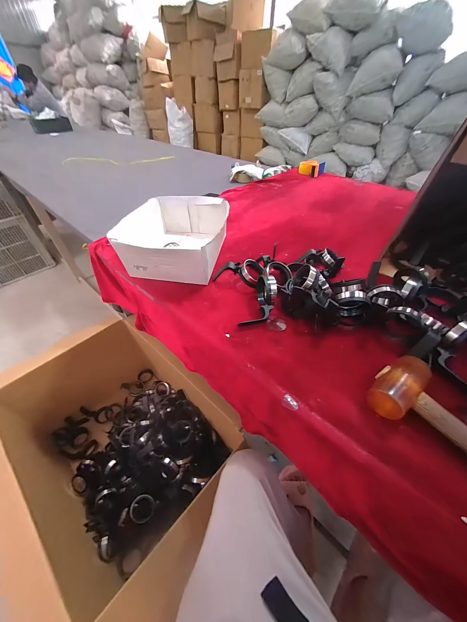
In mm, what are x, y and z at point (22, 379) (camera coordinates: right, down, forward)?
(-769, 250, 819)

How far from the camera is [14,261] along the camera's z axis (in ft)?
5.354

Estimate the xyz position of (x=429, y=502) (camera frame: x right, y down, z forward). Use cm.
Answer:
(25.5, 25.1, 29.2)

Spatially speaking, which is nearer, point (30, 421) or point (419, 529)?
point (419, 529)

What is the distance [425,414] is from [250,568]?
0.353 metres

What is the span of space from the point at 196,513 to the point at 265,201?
3.624ft

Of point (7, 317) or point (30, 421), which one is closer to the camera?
point (30, 421)

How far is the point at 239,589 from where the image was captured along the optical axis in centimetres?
32.8

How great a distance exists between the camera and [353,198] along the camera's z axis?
39.22 inches

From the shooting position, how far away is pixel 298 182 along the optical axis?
46.89 inches

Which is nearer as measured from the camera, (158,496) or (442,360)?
(442,360)

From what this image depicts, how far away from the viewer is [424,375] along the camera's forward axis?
35.7 cm

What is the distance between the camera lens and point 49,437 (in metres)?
0.881

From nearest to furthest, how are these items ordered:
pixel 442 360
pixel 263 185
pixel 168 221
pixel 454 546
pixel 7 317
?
pixel 454 546
pixel 442 360
pixel 168 221
pixel 263 185
pixel 7 317

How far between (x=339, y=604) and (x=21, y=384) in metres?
1.193

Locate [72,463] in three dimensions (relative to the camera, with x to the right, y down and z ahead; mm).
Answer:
(-641, 609, 895)

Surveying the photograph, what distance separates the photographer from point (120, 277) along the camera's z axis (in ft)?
2.118

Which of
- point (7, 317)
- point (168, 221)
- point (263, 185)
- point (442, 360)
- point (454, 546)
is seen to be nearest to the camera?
point (454, 546)

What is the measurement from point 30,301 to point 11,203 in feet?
2.133

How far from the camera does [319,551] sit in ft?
2.693

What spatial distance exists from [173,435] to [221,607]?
55.3 centimetres

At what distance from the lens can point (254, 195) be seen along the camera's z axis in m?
1.065

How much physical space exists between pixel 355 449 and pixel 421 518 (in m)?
0.115
